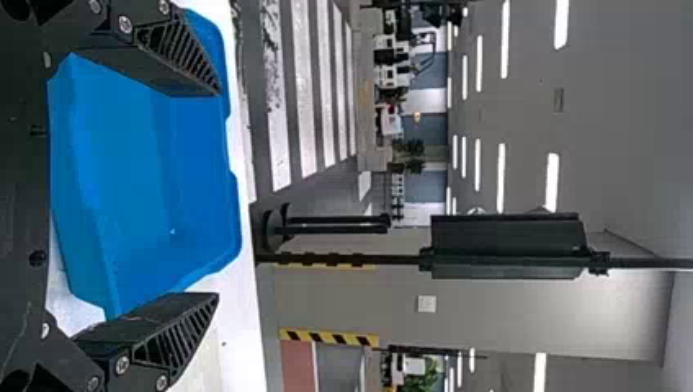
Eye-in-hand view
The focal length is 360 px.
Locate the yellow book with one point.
I don't see any yellow book in this image.

